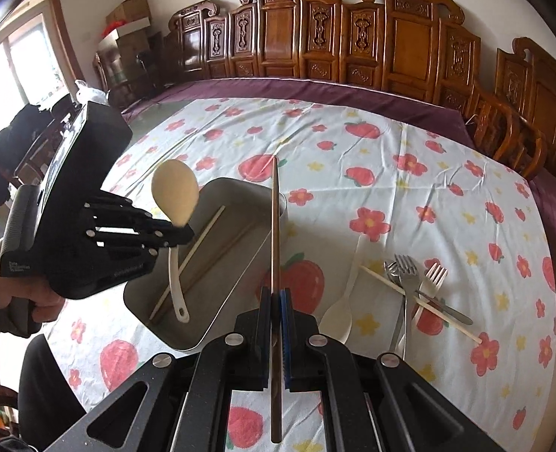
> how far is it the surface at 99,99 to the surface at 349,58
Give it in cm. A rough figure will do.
Estimated: 175 centimetres.
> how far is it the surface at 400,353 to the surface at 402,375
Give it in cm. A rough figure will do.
Estimated: 18 centimetres.
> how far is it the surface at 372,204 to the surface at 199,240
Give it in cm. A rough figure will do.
Estimated: 25 centimetres.
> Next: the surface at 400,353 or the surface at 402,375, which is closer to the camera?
The surface at 402,375.
